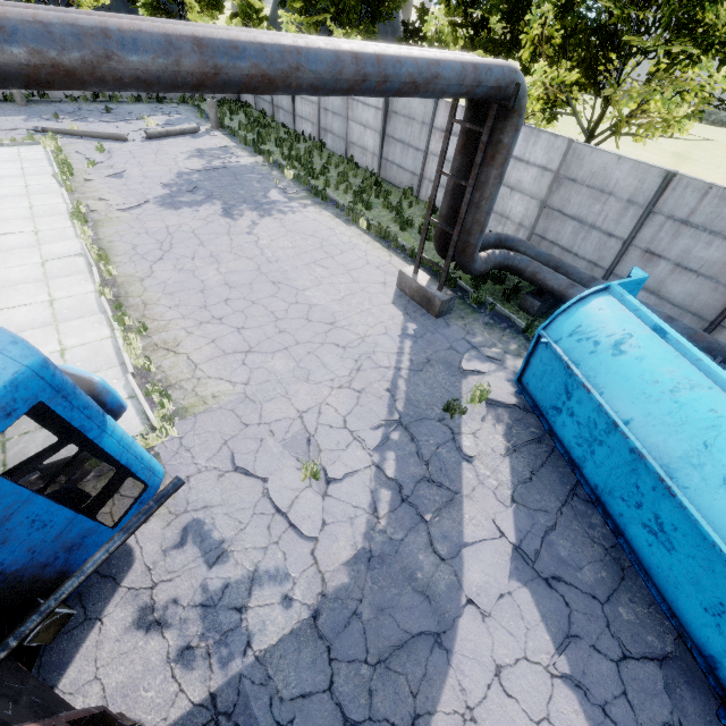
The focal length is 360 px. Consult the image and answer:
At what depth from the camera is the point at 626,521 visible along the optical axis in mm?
5148

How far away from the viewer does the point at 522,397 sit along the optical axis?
8.03m

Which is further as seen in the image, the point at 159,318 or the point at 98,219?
the point at 98,219

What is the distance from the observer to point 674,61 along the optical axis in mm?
10102

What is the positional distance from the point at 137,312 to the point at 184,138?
15.4 m

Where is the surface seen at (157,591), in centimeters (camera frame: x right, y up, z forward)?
(-268, -297, 472)

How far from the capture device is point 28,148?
51.4ft

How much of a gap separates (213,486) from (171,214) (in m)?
10.7

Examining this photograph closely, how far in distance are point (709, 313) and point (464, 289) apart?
20.5ft

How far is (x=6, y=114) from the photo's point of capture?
18797mm

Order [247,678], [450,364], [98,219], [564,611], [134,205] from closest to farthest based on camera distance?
[247,678]
[564,611]
[450,364]
[98,219]
[134,205]

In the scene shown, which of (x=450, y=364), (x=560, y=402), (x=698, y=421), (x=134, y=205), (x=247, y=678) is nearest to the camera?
(x=247, y=678)

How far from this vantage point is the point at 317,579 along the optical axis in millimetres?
5027

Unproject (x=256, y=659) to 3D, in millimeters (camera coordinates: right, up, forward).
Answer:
(-1269, -3550, 4344)

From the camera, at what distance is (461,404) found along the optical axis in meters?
7.64

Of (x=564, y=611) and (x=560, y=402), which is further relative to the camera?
(x=560, y=402)

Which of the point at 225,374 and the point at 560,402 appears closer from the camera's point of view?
the point at 560,402

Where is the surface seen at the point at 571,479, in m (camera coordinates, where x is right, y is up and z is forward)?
(3.79, -2.12, 6.61)

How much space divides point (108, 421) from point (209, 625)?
9.27 feet

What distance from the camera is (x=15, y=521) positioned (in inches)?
131

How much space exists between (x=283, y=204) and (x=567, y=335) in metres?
12.0

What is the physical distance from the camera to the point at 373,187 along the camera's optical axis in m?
16.9

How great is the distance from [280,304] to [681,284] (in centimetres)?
1075
